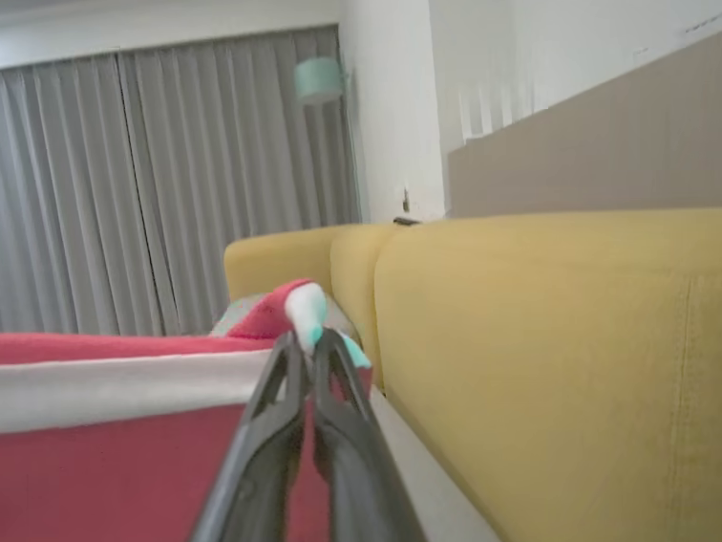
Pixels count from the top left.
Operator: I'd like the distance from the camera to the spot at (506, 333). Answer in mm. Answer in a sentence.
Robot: The spot at (506, 333) has a depth from the camera of 565 mm.
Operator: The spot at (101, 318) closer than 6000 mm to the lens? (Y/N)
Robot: Y.
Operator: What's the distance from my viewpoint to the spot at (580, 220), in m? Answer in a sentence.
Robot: From the lens, the spot at (580, 220) is about 0.616 m away.
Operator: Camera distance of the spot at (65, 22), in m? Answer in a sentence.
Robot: The spot at (65, 22) sits 3.045 m from the camera.
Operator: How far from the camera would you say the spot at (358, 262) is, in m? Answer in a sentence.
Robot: The spot at (358, 262) is at a depth of 1.591 m.
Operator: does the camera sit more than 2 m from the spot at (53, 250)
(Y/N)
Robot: Y.
